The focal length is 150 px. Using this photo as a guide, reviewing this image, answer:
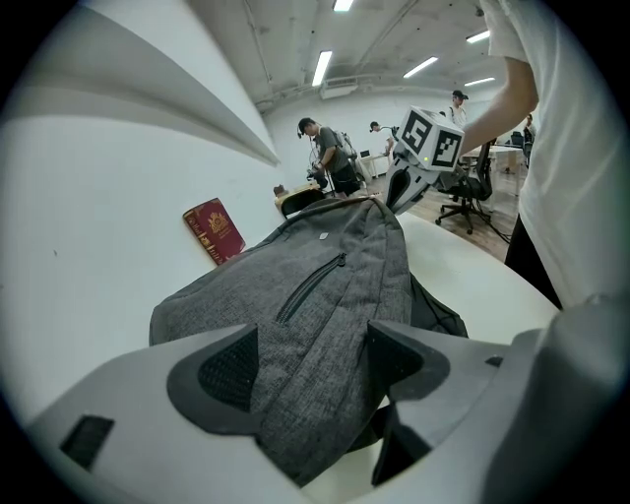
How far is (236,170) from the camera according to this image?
939 mm

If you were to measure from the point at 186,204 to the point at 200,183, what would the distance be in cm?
16.4

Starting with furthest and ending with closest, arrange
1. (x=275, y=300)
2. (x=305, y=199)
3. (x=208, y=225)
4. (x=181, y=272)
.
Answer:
(x=305, y=199) > (x=208, y=225) > (x=181, y=272) > (x=275, y=300)

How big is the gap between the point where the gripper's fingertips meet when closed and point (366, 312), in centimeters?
4.5

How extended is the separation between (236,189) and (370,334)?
3.410ft

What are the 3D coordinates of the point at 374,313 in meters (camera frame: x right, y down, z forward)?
(0.055, 0.057, 0.125)

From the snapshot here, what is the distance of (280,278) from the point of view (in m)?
0.176

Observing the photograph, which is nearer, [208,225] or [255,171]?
[208,225]

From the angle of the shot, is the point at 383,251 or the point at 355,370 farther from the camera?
the point at 383,251

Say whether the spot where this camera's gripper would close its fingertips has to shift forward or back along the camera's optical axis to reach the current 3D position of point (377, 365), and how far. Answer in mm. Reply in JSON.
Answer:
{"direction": "back", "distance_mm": 43}

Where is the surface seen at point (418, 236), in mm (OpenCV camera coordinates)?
(211, -30, 265)

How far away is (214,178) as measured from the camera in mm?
614

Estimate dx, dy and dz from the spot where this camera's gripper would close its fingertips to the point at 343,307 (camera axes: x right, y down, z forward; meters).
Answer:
(0.021, 0.004, 0.034)

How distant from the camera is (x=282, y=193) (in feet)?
7.098

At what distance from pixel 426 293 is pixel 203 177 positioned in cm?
81.9

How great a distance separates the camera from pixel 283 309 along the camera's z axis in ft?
0.426

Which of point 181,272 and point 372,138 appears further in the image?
point 372,138

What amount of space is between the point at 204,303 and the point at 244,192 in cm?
106.2

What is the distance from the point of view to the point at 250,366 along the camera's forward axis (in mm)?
64

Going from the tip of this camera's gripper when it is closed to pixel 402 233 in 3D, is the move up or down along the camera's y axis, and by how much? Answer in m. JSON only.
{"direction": "up", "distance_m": 0.080}

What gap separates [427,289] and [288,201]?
1427 millimetres

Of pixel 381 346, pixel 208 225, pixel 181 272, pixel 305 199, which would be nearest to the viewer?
pixel 381 346

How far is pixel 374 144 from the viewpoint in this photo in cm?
385.2

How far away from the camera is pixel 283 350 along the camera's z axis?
0.098 meters

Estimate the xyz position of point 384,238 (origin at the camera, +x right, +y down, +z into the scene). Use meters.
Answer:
(0.107, -0.019, 0.214)

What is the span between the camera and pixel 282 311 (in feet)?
0.419

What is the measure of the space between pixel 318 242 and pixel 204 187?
58.1 centimetres
